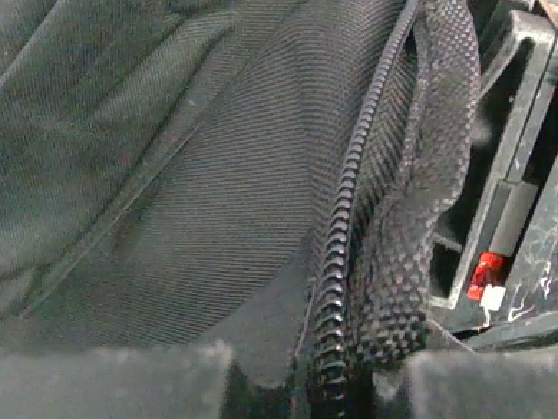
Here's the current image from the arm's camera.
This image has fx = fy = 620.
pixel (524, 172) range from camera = 7 inches
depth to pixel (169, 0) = 8 inches
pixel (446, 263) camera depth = 8 inches
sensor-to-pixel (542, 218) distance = 7 inches
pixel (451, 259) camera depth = 8 inches
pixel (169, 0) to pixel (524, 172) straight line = 5 inches
